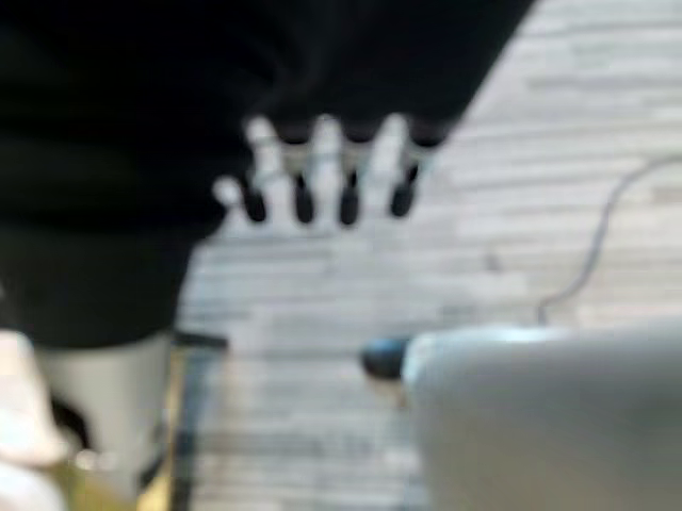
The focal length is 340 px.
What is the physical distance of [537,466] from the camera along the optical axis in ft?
0.338

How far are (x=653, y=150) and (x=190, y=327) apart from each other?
897 millimetres

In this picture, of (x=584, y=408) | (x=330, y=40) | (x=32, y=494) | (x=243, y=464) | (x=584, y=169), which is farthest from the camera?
(x=584, y=169)

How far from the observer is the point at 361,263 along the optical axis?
24.07 inches

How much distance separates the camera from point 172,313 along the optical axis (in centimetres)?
9.9

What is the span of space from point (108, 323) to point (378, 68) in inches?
3.57

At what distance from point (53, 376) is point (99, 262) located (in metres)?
0.038

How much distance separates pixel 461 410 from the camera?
13.2 cm

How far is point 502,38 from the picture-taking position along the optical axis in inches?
2.84

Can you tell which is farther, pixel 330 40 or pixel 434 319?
pixel 434 319

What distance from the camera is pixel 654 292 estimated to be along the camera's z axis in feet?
1.765

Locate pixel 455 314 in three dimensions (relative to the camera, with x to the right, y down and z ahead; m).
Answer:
(0.221, 0.071, 0.569)

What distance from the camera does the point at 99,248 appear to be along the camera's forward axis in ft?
0.285

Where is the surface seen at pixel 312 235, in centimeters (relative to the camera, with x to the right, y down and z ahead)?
(-2.3, -6.9, 63.6)

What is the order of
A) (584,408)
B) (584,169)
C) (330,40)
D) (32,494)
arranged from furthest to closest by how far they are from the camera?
(584,169) > (32,494) > (584,408) > (330,40)

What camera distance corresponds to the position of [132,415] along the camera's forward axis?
11.9 centimetres

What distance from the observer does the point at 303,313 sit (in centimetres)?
59.8

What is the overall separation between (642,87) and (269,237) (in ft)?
2.525

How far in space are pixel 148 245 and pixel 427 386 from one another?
0.128m

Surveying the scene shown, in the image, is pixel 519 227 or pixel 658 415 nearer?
pixel 658 415

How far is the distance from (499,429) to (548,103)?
0.756 metres

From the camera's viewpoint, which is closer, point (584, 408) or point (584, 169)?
point (584, 408)

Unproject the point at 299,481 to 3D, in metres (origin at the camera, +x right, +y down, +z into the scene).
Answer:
(-0.039, 0.329, 0.530)
